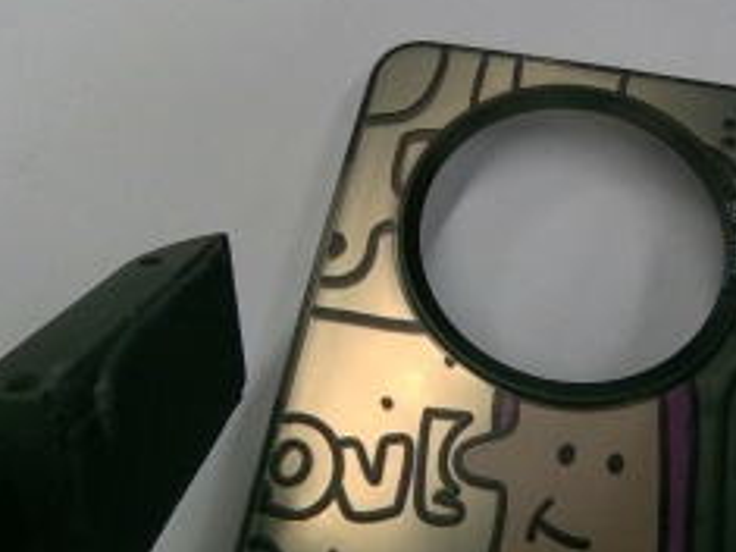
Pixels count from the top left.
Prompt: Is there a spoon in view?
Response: No, there is no spoon in view.

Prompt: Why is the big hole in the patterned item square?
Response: The big hole isn't square; it's round.

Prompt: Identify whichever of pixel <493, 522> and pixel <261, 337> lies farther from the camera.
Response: Of the two, pixel <493, 522> and pixel <261, 337>, the farther is pixel <261, 337>.

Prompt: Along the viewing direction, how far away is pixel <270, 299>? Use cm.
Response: The estimated depth of pixel <270, 299> from the camera is 12.1 centimeters.

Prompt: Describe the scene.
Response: A flat item with rounded corners, cartoon line drawings and a large dark-rimmed round opening lies on a plain pale surface. It looks like a phone case, and a smiling face and bold outlined letters are drawn on it. A dark gripper finger reaches in from the left.

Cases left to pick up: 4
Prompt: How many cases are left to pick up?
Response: 4 cases

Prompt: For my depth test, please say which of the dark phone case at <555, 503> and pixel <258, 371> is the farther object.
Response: Of the dark phone case at <555, 503> and pixel <258, 371>, the more distant from the viewpoint is pixel <258, 371>.

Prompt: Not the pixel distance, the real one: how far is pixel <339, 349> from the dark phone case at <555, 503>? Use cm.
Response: The distance of pixel <339, 349> from the dark phone case at <555, 503> is about 3.8 centimeters.

